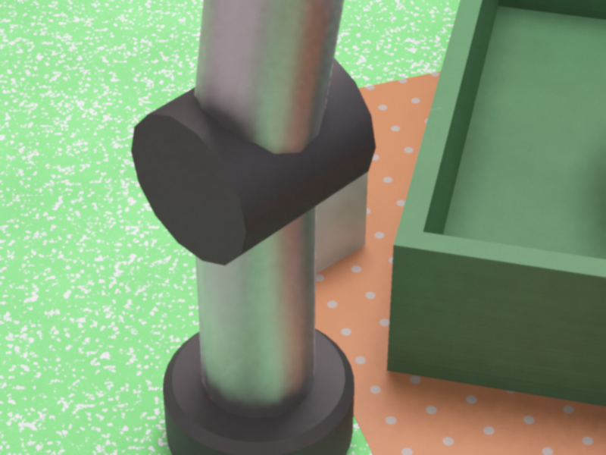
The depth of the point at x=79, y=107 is 87.2 cm.
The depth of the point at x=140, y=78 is 89.2 cm.
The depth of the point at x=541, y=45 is 91.0 cm.
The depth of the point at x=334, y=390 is 67.5 cm.
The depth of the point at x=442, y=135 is 73.5 cm.
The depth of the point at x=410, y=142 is 85.1 cm.
